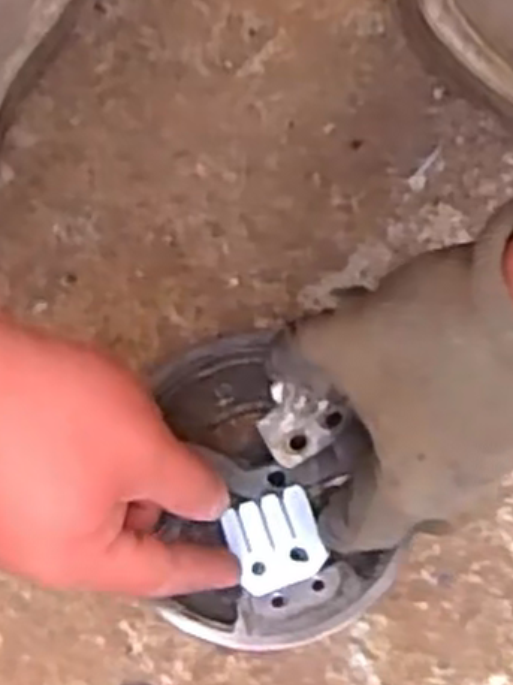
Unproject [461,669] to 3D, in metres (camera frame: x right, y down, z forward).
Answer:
(0.095, 0.151, 0.491)

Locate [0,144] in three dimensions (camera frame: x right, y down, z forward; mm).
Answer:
(-134, -104, 585)

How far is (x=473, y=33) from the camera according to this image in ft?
1.76

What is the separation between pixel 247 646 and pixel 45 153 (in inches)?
11.01

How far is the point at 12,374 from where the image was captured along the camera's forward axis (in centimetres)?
38.1

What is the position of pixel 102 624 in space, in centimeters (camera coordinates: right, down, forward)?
(-7.2, 13.2, 50.7)

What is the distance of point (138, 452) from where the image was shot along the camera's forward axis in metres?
0.40

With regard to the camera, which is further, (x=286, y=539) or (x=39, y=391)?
(x=286, y=539)

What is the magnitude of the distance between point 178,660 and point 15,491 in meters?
0.16

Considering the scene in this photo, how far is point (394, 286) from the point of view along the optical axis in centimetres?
38.7

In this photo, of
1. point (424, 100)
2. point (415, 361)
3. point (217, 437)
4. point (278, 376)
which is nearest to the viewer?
point (415, 361)

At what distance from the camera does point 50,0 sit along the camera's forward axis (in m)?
0.57

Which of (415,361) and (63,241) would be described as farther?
(63,241)

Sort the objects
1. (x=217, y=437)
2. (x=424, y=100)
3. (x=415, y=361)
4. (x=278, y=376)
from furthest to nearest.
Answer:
(x=424, y=100) → (x=217, y=437) → (x=278, y=376) → (x=415, y=361)

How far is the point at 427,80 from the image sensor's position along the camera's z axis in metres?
0.58

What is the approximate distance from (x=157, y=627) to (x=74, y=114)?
275 millimetres

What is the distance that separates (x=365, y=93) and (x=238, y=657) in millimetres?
301

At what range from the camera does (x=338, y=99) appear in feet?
1.93

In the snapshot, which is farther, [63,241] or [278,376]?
[63,241]

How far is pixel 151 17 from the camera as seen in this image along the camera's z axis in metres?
0.61

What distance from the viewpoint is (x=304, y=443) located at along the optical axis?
18.57 inches

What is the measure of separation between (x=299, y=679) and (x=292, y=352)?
16.4cm

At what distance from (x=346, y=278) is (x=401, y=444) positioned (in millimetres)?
185
